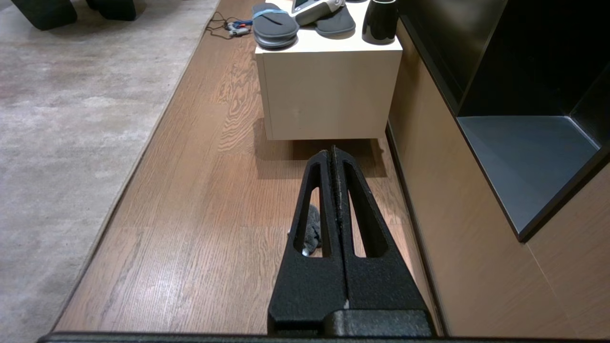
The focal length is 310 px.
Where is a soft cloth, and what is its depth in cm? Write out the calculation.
Pixel: (274, 24)
Edge pixels: (253, 26), (297, 24)
Span in pixels = sqrt((297 - 253)^2 + (26 - 24)^2) = 44 px
Actual span: about 11.8 cm
Distance from the camera = focal length * actual span / span in pixels = 310 * 11.8 / 44 = 83.1 cm
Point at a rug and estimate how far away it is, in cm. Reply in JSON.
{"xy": [92, 72], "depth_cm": 150.7}
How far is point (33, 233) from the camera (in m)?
0.887
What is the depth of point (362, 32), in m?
0.821
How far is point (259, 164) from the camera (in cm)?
107.7
